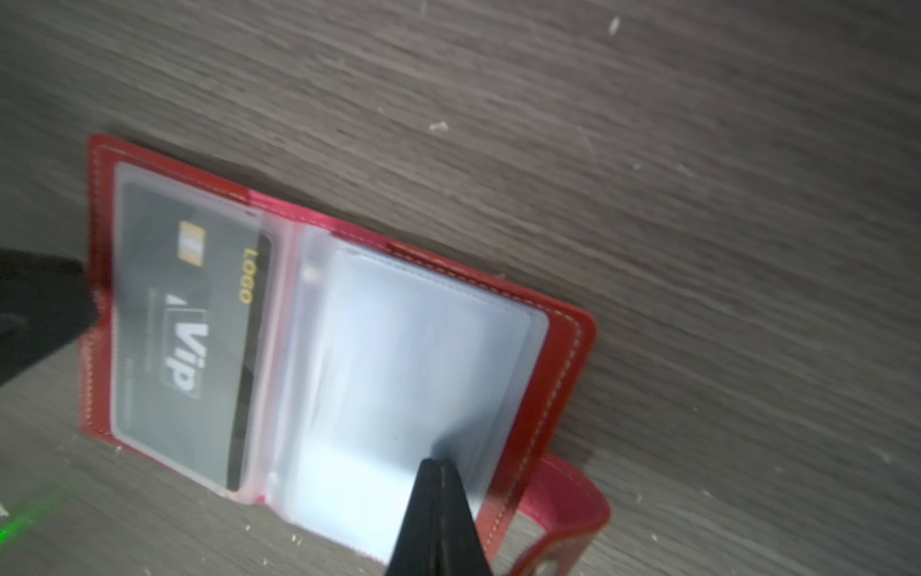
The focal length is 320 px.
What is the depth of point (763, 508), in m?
0.084
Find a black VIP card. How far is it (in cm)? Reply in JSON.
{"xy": [193, 250], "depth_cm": 9.4}
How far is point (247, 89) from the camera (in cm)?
8.9
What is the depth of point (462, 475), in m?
0.093
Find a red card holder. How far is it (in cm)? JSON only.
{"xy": [372, 342], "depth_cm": 9.0}
